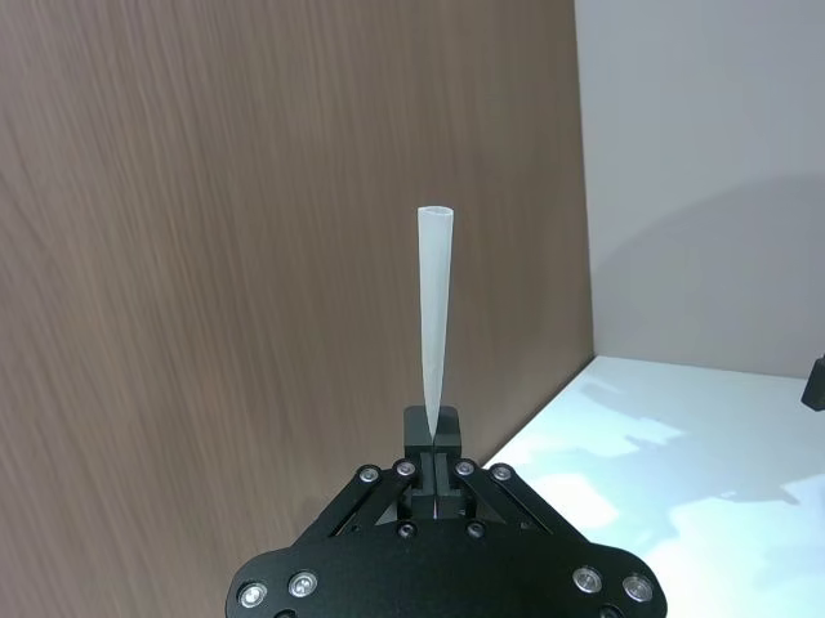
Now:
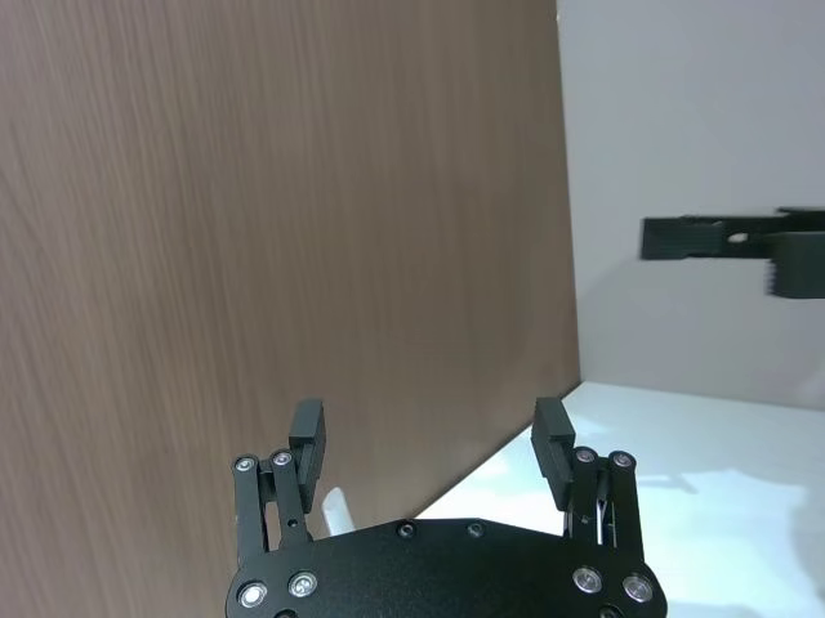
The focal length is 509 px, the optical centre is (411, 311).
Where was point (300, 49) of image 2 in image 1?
[315, 19]
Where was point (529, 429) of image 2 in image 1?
[546, 408]
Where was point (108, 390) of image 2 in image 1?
[132, 405]
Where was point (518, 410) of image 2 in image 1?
[536, 389]
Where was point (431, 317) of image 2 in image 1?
[452, 302]
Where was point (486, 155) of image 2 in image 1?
[504, 127]
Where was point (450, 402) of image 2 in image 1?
[471, 387]
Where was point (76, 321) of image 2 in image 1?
[94, 334]
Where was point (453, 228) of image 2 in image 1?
[472, 207]
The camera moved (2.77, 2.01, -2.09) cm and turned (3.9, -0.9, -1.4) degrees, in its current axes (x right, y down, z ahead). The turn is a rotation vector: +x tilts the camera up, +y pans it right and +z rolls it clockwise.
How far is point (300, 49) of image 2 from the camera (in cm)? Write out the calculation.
Same point in image 1: (315, 19)
Lens distortion: small
Without the rotation = (315, 19) rotated by (-3.9, 0.9, 1.4) degrees = (333, 62)
Shift in x = 333 - 300 = 33 px
Pixels from centre = 333 - 411 = -78 px
Depth = (focal length * move right - pixels from centre * move ahead) / shift = (509 * 2.77 - (-78) * (-2.09)) / 33 = (1409.93 - 163.02) / 33 = 1246.91 / 33 = 37.8 cm
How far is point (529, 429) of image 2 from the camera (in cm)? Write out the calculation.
Same point in image 1: (546, 408)
Lens distortion: small
Without the rotation = (546, 408) rotated by (-3.9, 0.9, 1.4) degrees = (554, 448)
Shift in x = 554 - 529 = 25 px
Pixels from centre = 554 - 411 = 143 px
Depth = (focal length * move right - pixels from centre * move ahead) / shift = (509 * 2.77 - 143 * (-2.09)) / 25 = (1409.93 - (-298.87)) / 25 = 1708.8 / 25 = 68.4 cm
